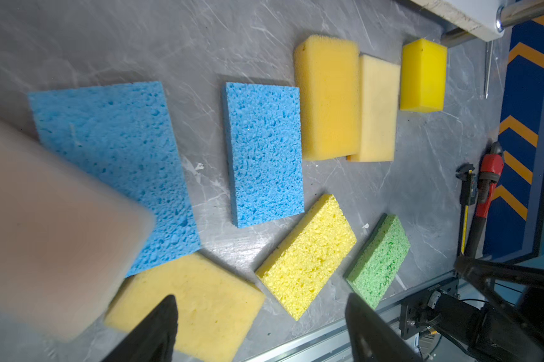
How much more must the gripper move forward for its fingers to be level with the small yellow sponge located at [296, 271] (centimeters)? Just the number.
11

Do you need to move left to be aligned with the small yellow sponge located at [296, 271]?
no

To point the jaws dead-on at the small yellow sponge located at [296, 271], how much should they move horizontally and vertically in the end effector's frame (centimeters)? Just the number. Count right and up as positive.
4, -9

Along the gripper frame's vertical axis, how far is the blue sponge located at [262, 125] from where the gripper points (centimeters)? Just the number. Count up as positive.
5

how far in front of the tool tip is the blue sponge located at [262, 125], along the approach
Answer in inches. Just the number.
5

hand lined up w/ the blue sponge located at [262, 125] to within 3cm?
no

